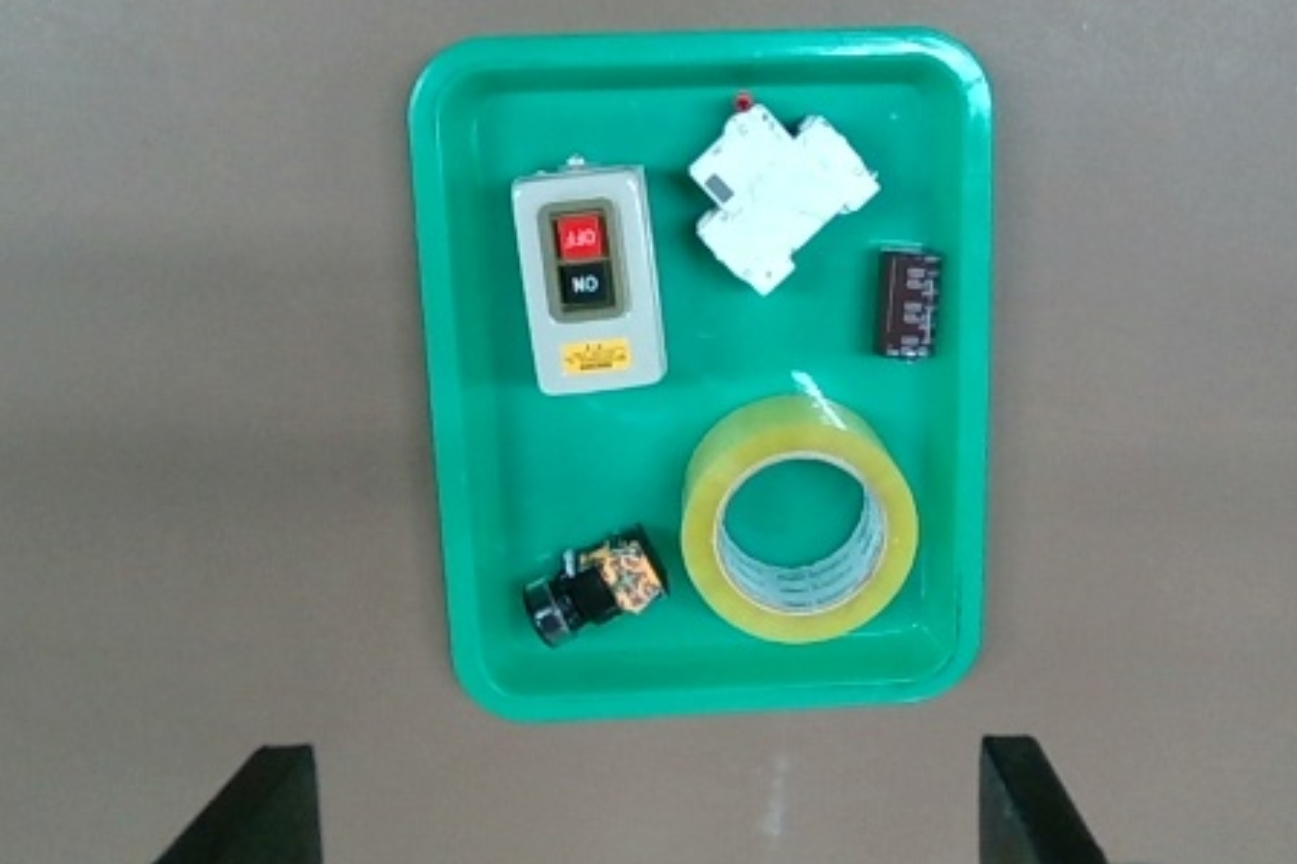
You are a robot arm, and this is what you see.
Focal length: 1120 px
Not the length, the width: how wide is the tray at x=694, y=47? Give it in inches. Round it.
Around 10 inches.

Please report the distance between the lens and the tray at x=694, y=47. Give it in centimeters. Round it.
Around 50 centimeters.

